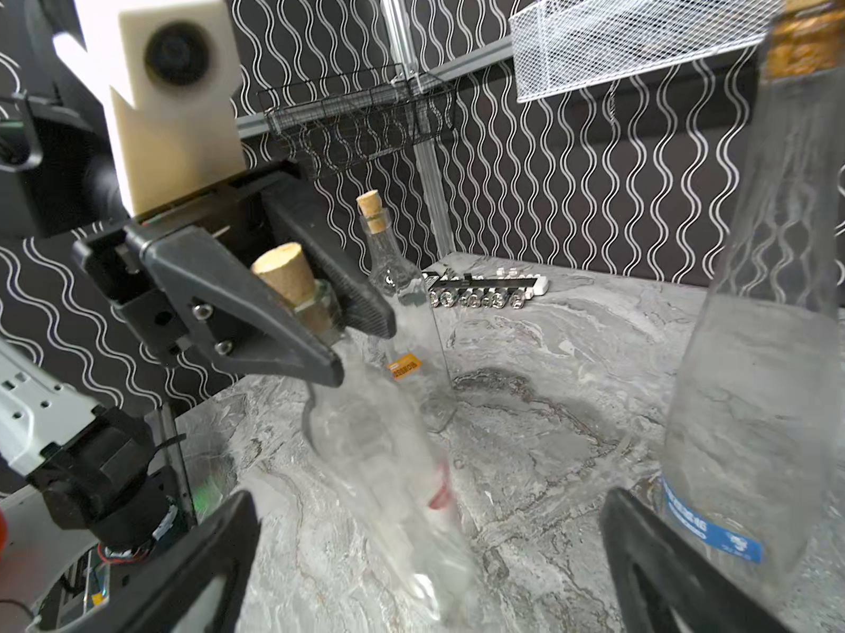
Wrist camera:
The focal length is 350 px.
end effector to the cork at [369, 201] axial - 28.4 cm.
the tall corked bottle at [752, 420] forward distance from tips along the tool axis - 7.3 cm.
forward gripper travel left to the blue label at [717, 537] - 7.0 cm.
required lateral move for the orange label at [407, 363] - Left.
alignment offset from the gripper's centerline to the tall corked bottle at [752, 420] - Right by 15.7 cm and down by 3.6 cm.
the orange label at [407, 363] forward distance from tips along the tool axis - 26.6 cm.
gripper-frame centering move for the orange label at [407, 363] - Left by 3.1 cm and down by 13.9 cm.
